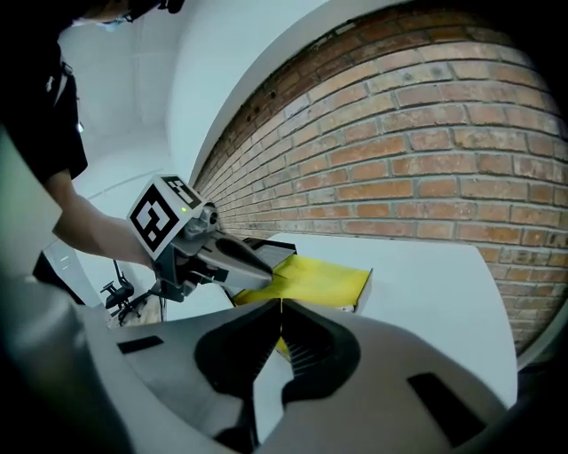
6cm: is point [171, 280] farther than that from the camera?
Yes.

Point [261, 254] and point [287, 182]: distance in centimetres?
Measured point to point, point [261, 254] and point [287, 182] are 34.5cm apart.

Find the depth of point [402, 272]. Report lengths in centimetres.
The camera sees point [402, 272] at a depth of 23.0cm.

I need to know which of point [196, 200] and point [383, 254] is farther from the camera.
Checking point [196, 200] against point [383, 254], the farther from the camera turns out to be point [383, 254].

Need depth of point [261, 254] from the camera. Report lengths in centimetres.
From where the picture was taken, point [261, 254] is about 37.9cm away.

In three-dimensional space, how far apart are point [171, 280] and point [383, 254] in centimetres?
Going straight from point [171, 280] to point [383, 254] covers 43.7cm.

Of point [287, 182] and point [280, 237], which sits deeper in the scene?
Of point [287, 182] and point [280, 237], the more distant from the viewpoint is point [280, 237].

How far is point [196, 200] from point [402, 272] in centimetres?
The distance from point [196, 200] to point [402, 272] is 40.3cm.

